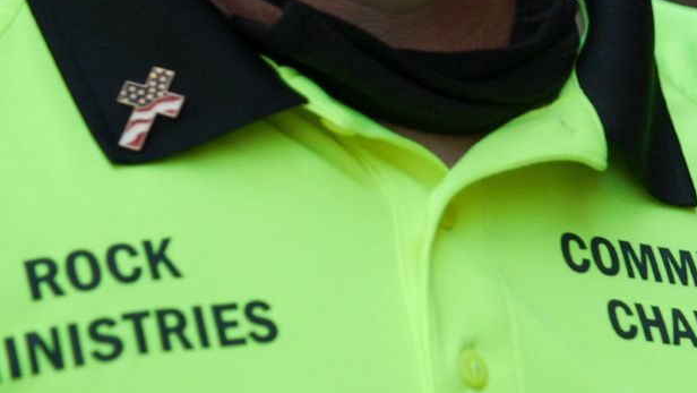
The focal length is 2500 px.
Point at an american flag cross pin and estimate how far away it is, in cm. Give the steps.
Location: (148, 105)
Opposite edges: (125, 147), (169, 70)
Span in pixels = sqrt((169 - 125)**2 + (147 - 70)**2) = 89 px
Real span ~ 2.5 cm
Distance = focal length * real span / span in pixels = 2500 * 2.5 / 89 = 70.2 cm
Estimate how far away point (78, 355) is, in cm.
66.7
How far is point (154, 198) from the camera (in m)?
0.693
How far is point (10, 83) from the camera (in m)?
0.702
